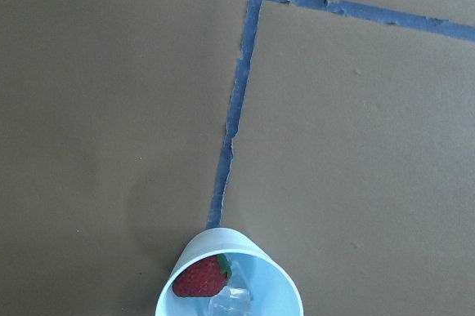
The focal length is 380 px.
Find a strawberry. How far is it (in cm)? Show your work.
Location: (205, 278)
Edges: (175, 293), (229, 266)
Span in the image = √((229 − 175)² + (293 − 266)²) = 60 px
Real span ≈ 4.0 cm
Depth = focal length × real span ÷ span in the image = 380 × 4.0 ÷ 60 = 25.3 cm
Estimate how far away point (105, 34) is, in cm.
26.0
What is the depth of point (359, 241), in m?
0.283
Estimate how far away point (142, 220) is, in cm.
27.5
